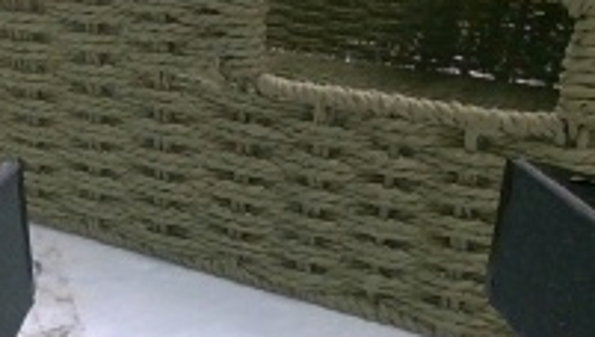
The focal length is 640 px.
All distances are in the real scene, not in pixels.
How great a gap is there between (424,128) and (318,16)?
0.258 meters

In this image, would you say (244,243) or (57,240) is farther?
(57,240)

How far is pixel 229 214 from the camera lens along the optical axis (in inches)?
8.37

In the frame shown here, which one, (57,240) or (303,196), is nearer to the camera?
(303,196)

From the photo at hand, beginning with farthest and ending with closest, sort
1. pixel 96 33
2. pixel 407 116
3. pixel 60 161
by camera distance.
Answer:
pixel 60 161 → pixel 96 33 → pixel 407 116

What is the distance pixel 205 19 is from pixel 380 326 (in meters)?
0.110

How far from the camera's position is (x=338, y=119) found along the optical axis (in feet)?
0.623

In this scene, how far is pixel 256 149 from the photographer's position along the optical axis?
202 millimetres

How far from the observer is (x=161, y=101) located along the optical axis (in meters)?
0.208

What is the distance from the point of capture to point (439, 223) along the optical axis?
7.50 inches

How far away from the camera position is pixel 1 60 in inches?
8.77

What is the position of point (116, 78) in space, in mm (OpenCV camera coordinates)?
(-61, -30, 210)

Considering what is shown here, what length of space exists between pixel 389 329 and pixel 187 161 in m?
0.084

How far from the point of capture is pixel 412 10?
0.403 metres

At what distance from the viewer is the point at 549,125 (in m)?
0.173

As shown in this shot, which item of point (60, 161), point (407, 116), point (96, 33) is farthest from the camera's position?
point (60, 161)

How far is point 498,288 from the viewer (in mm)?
116

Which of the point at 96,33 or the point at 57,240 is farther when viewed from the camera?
the point at 57,240

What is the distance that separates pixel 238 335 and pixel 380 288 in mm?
46

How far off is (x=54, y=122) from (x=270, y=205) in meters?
0.086

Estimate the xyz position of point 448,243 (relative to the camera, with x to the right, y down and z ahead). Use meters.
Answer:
(0.042, 0.022, 0.192)

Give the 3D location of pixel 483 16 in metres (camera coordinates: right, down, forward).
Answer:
(0.104, -0.086, 0.387)

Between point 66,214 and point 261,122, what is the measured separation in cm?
9.2
